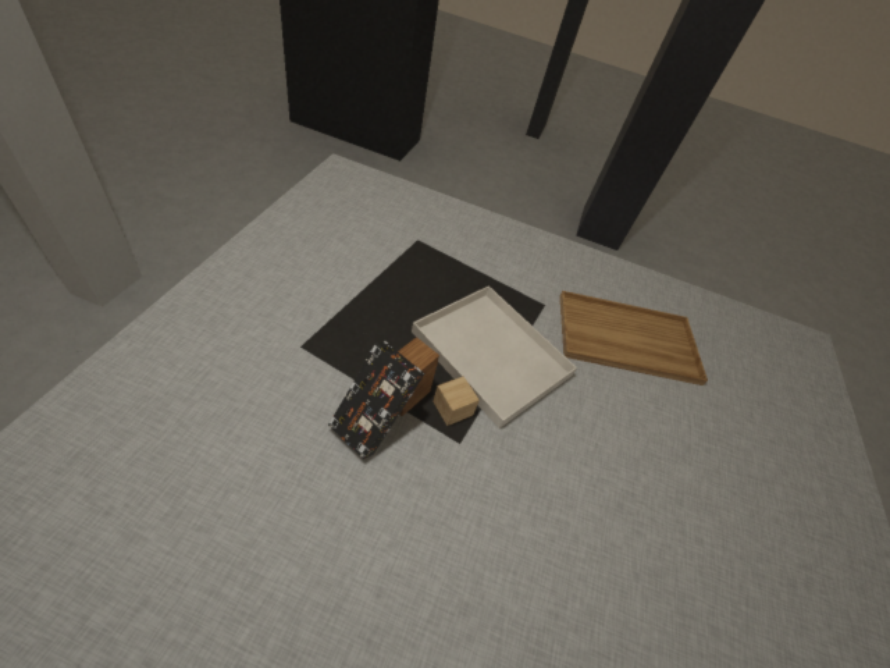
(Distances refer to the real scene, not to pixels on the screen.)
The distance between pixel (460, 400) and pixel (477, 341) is 16.3 cm.
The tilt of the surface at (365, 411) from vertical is 36 degrees.
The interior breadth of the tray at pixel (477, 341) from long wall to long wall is 17.5 cm.
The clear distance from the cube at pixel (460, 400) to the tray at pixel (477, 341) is 1.1 cm.
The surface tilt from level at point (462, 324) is 0 degrees.
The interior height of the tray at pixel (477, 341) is 2.2 cm.
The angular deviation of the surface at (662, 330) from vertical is 90 degrees.
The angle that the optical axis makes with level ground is 49 degrees.
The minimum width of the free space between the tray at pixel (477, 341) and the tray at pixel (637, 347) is 2.1 cm.
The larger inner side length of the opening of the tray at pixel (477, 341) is 22.0 cm.
